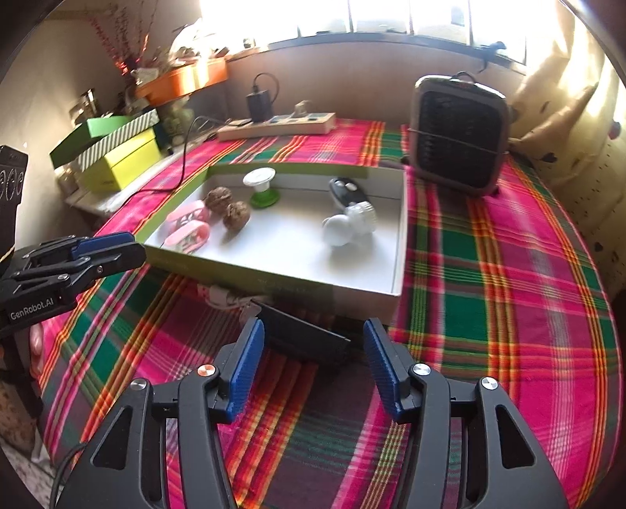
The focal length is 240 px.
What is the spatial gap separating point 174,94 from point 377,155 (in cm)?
51.3

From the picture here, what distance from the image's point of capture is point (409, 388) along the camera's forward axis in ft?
0.223

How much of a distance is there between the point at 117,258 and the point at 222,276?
0.256 ft

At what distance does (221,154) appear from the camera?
0.401 meters

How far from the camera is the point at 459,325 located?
139 mm

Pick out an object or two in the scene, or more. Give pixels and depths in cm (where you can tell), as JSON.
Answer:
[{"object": "black-and-white remote", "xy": [344, 190], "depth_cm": 21.5}, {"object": "box", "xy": [399, 235]}]

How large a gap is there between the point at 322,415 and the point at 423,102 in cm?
29.0

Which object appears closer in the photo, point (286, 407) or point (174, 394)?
point (174, 394)

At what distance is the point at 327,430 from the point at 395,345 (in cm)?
6.6

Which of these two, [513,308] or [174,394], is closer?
[174,394]

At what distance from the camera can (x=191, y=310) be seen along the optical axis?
0.173 m

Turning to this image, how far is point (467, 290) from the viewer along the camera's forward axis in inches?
6.14

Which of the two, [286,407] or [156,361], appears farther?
[156,361]

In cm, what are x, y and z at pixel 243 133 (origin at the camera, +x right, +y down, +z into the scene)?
(-14.4, -27.3, 44.2)

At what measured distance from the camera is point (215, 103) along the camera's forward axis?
546mm

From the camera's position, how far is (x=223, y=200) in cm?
23.9

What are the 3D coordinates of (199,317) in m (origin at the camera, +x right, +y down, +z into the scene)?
(-0.086, 0.042, 0.168)

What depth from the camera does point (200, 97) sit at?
1.602 ft
